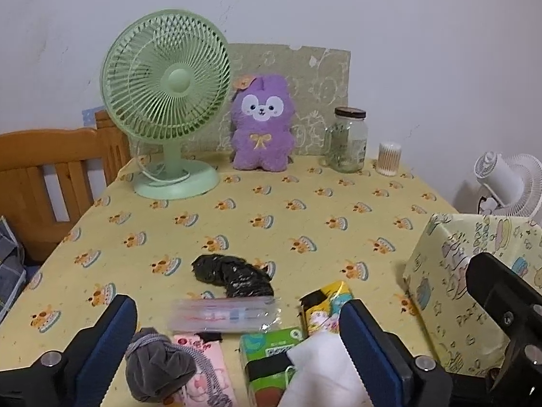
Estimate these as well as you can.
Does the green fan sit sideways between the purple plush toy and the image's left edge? yes
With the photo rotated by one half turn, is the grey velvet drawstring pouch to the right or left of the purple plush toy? right
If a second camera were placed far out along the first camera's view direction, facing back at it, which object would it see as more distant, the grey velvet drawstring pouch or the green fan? the grey velvet drawstring pouch
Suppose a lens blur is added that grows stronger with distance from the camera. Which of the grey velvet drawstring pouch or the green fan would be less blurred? the grey velvet drawstring pouch
